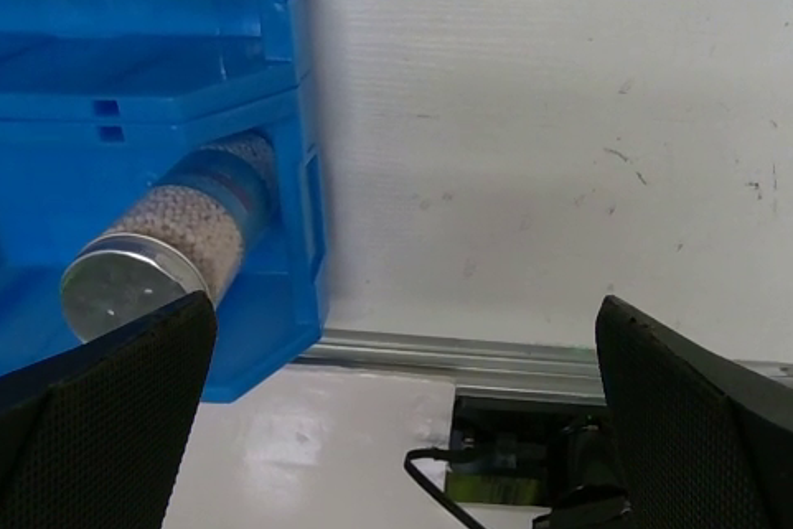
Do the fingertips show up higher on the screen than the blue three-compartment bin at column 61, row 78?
No.
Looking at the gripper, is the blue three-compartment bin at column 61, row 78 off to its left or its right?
Left.
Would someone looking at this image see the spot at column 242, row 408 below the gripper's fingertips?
Yes.
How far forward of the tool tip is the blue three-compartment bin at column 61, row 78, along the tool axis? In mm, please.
154mm.
